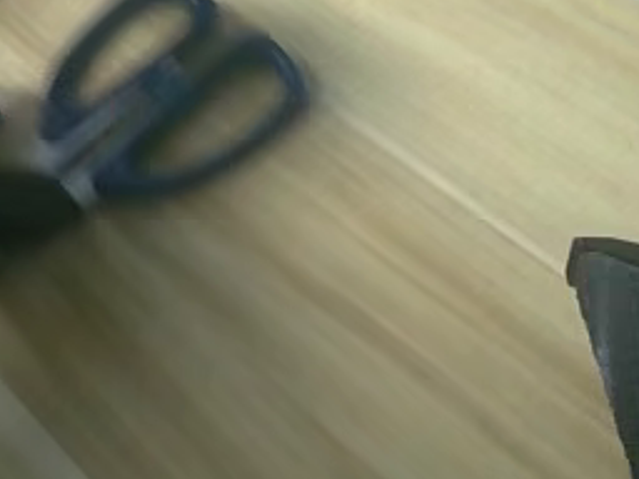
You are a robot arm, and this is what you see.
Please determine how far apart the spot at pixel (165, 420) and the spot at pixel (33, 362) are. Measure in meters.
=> 0.045 meters
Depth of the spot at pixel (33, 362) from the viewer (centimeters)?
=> 29.0 centimeters
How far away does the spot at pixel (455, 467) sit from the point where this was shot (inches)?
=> 10.9 inches
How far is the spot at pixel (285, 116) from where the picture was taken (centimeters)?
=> 32.2 centimeters
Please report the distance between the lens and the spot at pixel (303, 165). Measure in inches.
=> 12.5 inches
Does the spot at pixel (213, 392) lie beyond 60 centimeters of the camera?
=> nope
